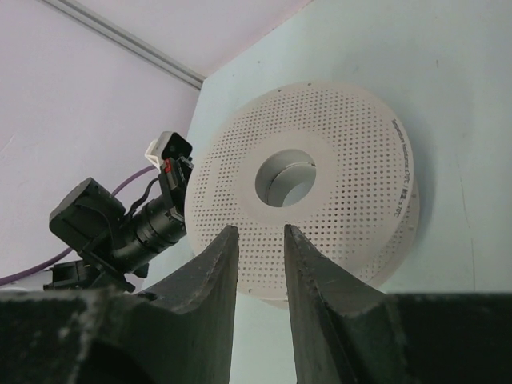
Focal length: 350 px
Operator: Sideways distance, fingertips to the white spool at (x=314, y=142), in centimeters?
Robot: 4.4 centimeters right
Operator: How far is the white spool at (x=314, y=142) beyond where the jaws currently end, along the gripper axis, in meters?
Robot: 0.132 meters
